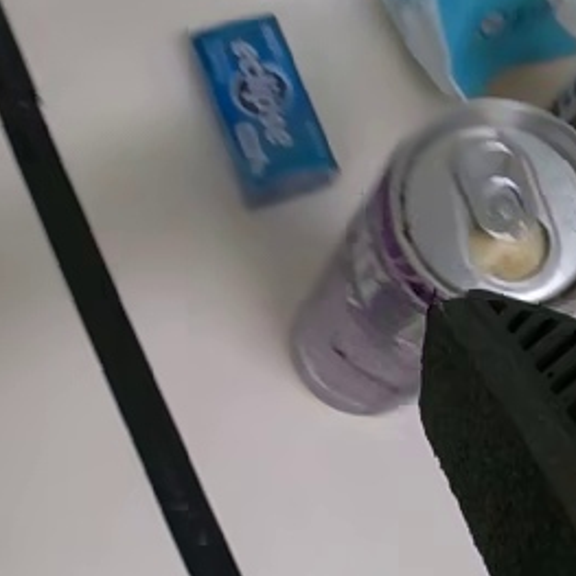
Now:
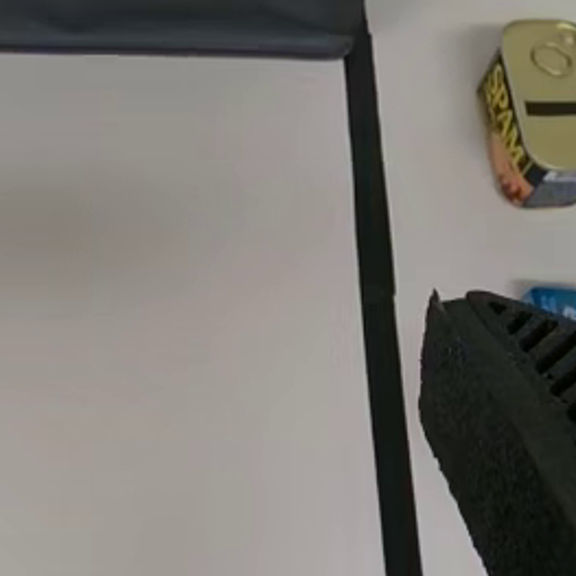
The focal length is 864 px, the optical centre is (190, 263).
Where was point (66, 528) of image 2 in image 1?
out of view
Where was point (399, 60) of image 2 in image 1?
out of view
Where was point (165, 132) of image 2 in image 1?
out of view
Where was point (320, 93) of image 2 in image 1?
out of view
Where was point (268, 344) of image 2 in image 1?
out of view
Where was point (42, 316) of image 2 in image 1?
out of view
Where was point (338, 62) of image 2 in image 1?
out of view
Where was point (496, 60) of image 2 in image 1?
out of view
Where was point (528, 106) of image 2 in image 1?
out of view
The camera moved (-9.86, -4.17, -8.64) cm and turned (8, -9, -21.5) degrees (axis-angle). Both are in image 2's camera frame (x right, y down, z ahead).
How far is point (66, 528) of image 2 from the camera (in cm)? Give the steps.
Match in image 1: out of view, so can't triangulate
Estimated depth ≈ 41.5 cm
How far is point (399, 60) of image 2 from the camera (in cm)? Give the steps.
Match in image 1: out of view, so can't triangulate
Estimated depth ≈ 53.6 cm
